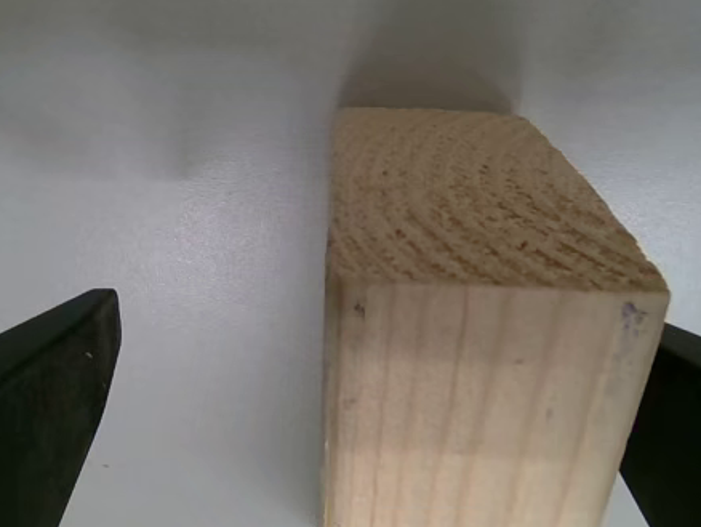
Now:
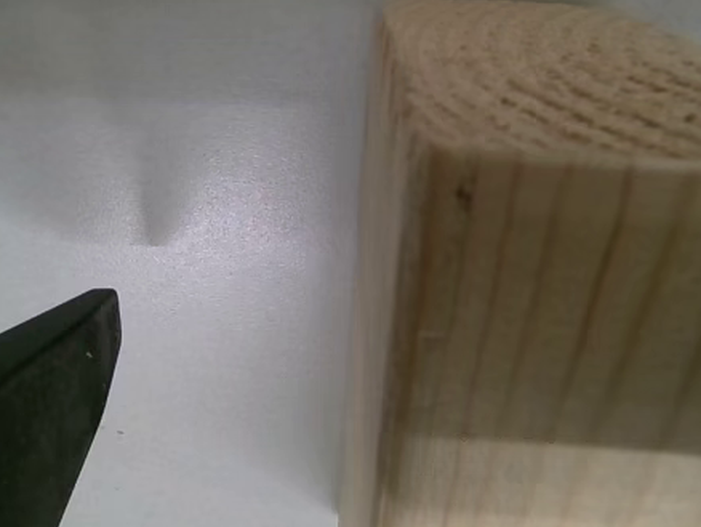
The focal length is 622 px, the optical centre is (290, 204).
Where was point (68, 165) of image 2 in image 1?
[85, 235]
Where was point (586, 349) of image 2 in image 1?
[454, 408]
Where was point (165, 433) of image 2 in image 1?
[168, 460]
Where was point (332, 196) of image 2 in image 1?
[306, 259]
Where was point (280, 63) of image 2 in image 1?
[260, 154]
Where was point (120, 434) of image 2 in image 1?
[128, 461]
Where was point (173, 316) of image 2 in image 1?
[174, 359]
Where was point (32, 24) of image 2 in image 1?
[57, 125]
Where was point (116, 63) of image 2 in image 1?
[125, 155]
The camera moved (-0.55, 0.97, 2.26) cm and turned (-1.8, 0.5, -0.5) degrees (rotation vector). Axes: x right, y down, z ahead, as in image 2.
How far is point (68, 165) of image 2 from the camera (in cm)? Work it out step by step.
In image 1: (85, 235)
Lens distortion: small
With the camera's turn undone = (85, 235) rotated by (1.8, -0.5, 0.5) degrees = (79, 214)
Disparity in y = 214 − 165 = 49 px
Pixels from centre = 214 − 204 = 10 px
Depth = (focal length × move down − pixels from centre × move ahead) / disparity = (622 × 0.97 − 10 × 2.26) / 49 = (603.34 − 22.6) / 49 = 580.74 / 49 = 11.9 cm
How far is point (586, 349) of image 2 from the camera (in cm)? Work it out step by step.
In image 1: (454, 408)
Lens distortion: small
With the camera's turn undone = (454, 408) rotated by (1.8, -0.5, 0.5) degrees = (445, 388)
Disparity in x = 445 − 586 = -141 px
Pixels from centre = 445 − 290 = 155 px
Depth = (focal length × move right − pixels from centre × move ahead) / disparity = (622 × (-0.55) − 155 × 2.26) / (-141) = (-342.1 − 350.3) / (-141) = -692.4 / (-141) = 4.9 cm
